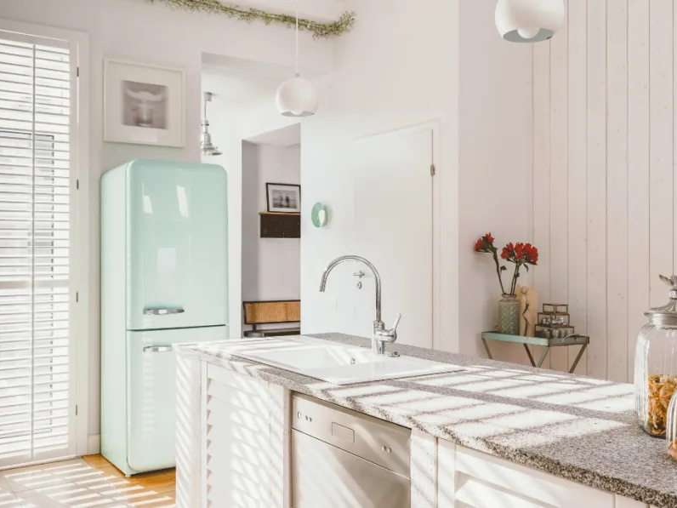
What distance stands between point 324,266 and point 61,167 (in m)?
2.18

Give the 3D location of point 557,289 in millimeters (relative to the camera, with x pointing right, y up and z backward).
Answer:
(1385, -226, -4113)

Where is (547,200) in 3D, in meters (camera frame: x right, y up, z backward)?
(1.34, 0.34, -4.17)

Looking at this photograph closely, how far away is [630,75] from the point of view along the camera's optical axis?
12.1 feet

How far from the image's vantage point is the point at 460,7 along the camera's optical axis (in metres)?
3.98

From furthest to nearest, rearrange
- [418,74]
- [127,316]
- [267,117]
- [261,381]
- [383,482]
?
[267,117] > [418,74] > [127,316] > [261,381] > [383,482]

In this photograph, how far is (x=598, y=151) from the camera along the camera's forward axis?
12.7 feet

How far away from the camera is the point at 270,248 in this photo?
7420 mm

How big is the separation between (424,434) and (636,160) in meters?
2.81

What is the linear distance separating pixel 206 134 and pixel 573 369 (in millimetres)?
4380

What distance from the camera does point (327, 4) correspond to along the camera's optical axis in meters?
4.89

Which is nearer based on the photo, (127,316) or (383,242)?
(127,316)

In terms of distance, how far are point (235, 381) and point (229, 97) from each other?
15.7 feet

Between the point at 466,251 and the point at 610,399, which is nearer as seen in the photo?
the point at 610,399

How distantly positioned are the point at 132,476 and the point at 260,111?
4.00m

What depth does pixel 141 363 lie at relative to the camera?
3605mm

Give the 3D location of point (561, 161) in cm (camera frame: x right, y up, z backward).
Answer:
(141, 58, -409)

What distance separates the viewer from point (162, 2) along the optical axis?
4346mm

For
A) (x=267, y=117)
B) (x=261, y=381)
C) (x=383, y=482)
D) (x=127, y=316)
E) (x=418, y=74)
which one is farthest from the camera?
(x=267, y=117)

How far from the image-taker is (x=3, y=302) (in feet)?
12.1

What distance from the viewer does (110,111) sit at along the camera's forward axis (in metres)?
4.11

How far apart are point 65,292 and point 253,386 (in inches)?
85.8

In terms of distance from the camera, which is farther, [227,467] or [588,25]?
[588,25]
